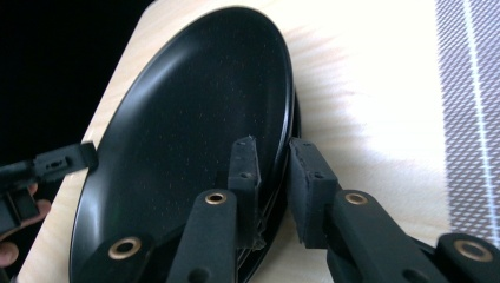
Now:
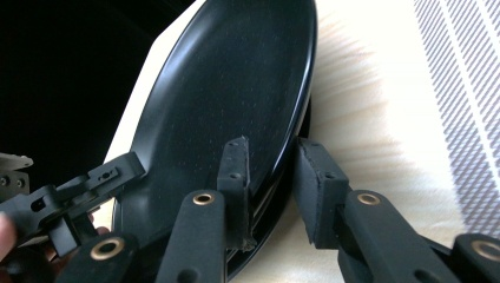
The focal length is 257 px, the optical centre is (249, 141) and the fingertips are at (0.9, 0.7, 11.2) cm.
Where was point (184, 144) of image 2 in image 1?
[157, 150]
